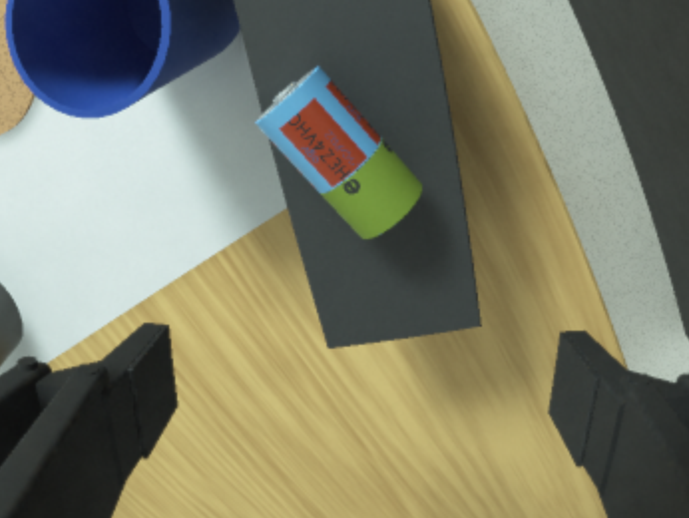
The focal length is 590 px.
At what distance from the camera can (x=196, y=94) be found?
281mm

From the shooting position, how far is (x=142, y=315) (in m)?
0.352

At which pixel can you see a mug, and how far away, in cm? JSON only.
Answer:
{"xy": [112, 10], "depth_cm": 24.3}

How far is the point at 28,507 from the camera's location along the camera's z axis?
0.236 feet

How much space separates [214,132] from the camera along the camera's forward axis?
0.290m

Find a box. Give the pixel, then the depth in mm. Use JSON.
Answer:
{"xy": [403, 94], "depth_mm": 182}

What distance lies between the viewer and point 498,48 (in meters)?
1.088

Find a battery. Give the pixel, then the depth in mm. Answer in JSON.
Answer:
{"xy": [341, 154], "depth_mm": 167}

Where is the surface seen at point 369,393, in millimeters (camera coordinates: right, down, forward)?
(15, 85, 366)

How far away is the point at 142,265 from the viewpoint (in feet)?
1.091

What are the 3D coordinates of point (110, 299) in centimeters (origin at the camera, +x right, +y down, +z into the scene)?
(-14.6, 2.8, 34.7)

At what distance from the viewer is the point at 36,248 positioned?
0.334 m

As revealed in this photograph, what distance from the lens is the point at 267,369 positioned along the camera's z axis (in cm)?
36.3
